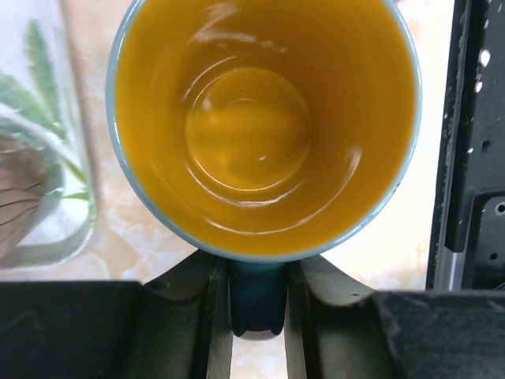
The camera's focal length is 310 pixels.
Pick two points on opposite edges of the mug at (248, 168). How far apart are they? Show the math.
Real span ≈ 7.9 cm
Edges: (122, 168), (405, 168)
Span in the image = 405 - 122 = 283 px
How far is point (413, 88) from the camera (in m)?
0.086
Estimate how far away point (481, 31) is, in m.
0.202
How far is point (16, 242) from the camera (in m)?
0.160
